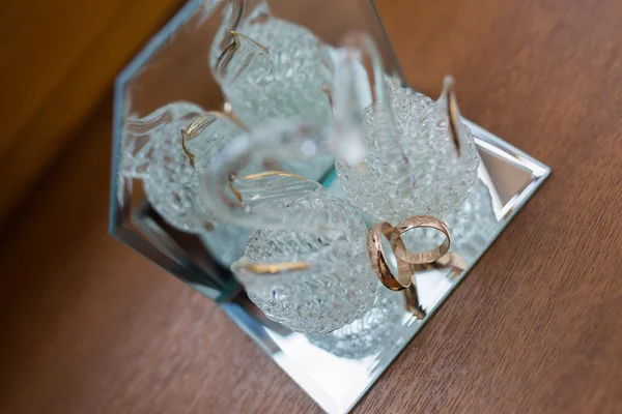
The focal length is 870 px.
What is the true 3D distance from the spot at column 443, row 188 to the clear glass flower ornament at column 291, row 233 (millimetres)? 45
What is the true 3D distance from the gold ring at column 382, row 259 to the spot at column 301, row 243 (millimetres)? 23
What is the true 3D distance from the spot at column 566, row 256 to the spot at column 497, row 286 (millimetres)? 23
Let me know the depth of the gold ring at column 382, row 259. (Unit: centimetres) 24
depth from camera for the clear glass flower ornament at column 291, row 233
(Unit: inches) 10
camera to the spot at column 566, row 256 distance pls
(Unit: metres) 0.27
